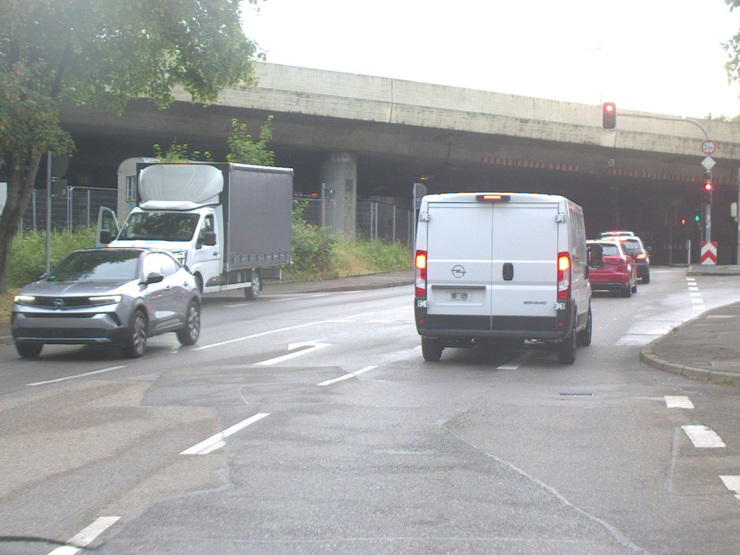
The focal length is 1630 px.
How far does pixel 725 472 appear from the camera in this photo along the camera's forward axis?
37.8 feet

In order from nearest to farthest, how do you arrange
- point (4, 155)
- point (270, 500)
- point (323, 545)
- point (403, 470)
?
point (323, 545) → point (270, 500) → point (403, 470) → point (4, 155)

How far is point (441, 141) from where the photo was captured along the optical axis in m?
68.5

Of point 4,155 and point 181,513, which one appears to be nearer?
point 181,513

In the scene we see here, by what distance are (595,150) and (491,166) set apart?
15.6 feet

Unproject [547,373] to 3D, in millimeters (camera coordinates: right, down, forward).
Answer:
(2206, 1186, 20331)

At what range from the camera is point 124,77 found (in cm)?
3587

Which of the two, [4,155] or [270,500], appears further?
[4,155]

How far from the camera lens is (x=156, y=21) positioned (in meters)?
31.3

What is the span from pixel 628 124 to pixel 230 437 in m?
51.5

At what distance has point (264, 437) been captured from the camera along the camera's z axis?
13.5 m

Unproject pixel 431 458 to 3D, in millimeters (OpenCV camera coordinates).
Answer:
(465, 1372, 12428)

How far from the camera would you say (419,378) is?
63.6 ft

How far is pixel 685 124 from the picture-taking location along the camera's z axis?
73.9 meters

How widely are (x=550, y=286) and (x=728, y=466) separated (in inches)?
342

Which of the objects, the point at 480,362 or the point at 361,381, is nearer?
the point at 361,381

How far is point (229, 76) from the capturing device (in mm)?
34080

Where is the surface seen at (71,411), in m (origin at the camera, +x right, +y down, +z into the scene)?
(-2.82, 1.26, 15.35)

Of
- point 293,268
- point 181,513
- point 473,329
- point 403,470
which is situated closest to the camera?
point 181,513

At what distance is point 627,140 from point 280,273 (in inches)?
1311

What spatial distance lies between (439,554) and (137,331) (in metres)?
14.8

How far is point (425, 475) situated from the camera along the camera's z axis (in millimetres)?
11416

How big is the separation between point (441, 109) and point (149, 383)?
4759 cm
